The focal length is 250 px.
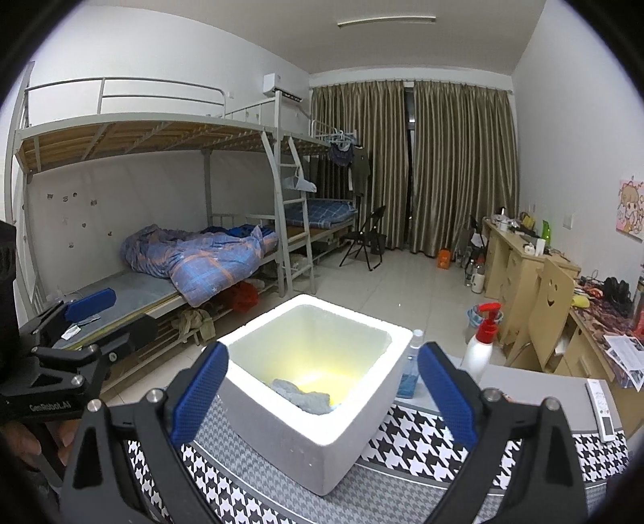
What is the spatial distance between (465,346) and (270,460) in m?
1.75

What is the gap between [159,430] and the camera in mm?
50

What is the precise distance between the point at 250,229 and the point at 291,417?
1.94 m

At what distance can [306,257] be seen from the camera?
2.41 m

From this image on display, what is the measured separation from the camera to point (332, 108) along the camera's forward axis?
133.67 inches

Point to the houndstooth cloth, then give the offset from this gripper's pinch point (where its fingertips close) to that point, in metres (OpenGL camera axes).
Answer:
(423,439), offset (0.145, -0.204, -0.150)

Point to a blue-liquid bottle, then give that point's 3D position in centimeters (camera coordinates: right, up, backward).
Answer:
(409, 373), at (13.4, -15.3, -34.5)

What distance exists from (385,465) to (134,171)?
244.0cm

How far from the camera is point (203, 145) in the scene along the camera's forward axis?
76.22 inches

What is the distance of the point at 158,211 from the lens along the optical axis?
1872mm

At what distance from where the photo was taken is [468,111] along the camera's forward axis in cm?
249.8

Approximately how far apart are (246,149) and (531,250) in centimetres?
297.7

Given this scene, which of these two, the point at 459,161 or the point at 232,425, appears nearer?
the point at 232,425

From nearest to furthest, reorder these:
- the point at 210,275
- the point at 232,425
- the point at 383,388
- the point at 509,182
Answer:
the point at 383,388
the point at 232,425
the point at 210,275
the point at 509,182

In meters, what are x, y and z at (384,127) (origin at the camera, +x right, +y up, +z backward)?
(0.929, 2.211, -3.164)

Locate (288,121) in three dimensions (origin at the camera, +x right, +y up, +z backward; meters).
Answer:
(-0.525, 2.320, -3.219)

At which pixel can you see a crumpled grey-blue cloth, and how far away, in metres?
[304, 397], 0.280 metres

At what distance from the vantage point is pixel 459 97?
2.46 metres

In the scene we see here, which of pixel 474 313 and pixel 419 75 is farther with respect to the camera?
pixel 419 75

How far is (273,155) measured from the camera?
1669 mm
